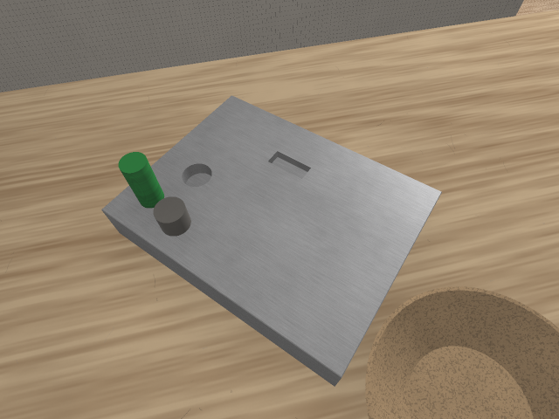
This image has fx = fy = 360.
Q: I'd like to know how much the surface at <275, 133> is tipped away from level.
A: roughly 0 deg
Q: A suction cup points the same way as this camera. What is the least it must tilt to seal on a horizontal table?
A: roughly 34 deg
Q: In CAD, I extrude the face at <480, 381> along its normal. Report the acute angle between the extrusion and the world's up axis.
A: roughly 0 deg
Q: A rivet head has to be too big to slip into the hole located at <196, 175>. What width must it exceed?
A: roughly 1 inch
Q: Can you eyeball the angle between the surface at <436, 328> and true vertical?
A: roughly 48 deg
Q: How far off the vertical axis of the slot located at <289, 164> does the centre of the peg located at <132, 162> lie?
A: roughly 4 inches
